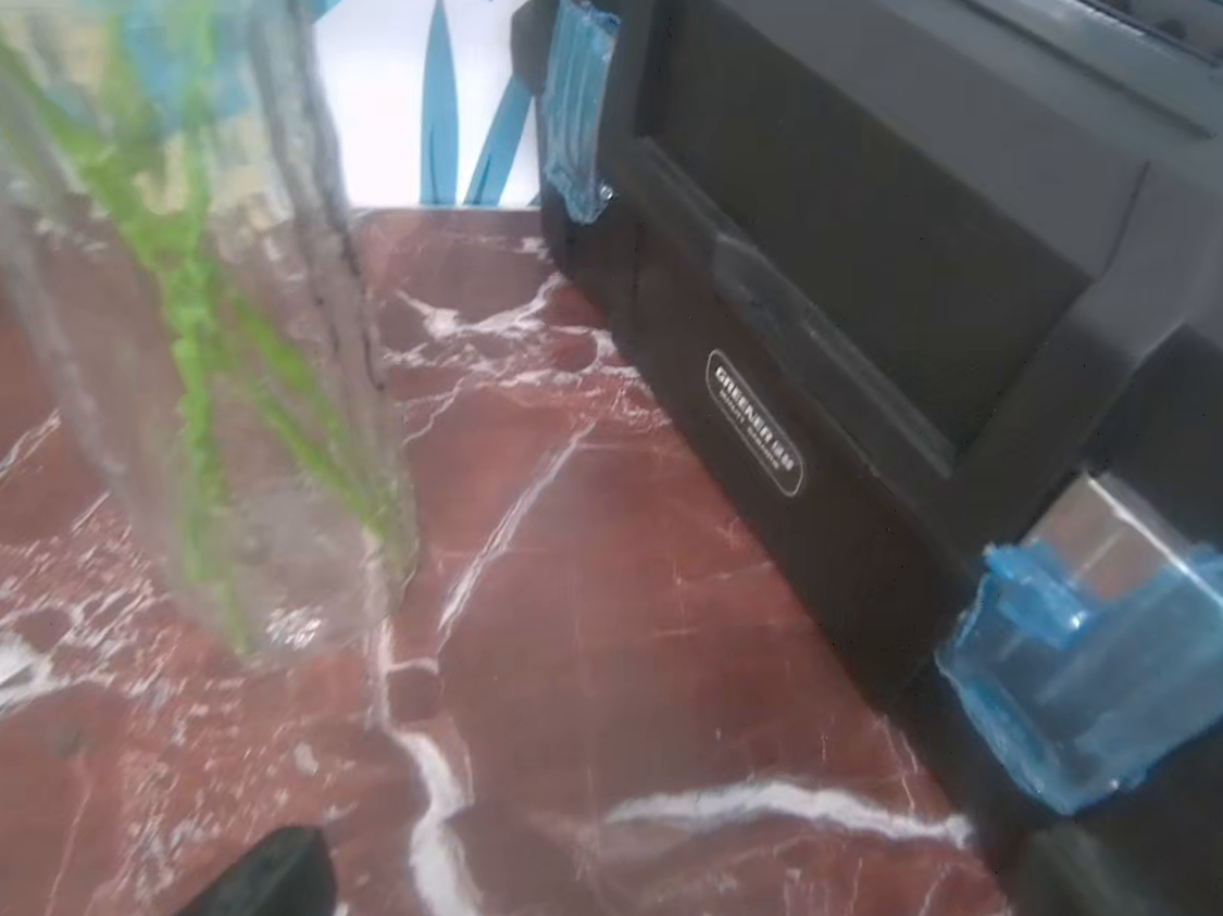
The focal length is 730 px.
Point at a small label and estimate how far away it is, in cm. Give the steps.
Pixel: (756, 425)
Edges: (706, 361), (802, 488)
Size in the image = sqrt((802 - 706)**2 + (488 - 361)**2) = 159 px
Real size ~ 6.0 cm
Distance = focal length * real size / size in the image = 730 * 6.0 / 159 = 27.5 cm
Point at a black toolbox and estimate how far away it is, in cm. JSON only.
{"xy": [944, 175], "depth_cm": 17.1}
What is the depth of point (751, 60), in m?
0.216
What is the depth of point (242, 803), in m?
0.218
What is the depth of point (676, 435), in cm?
33.8
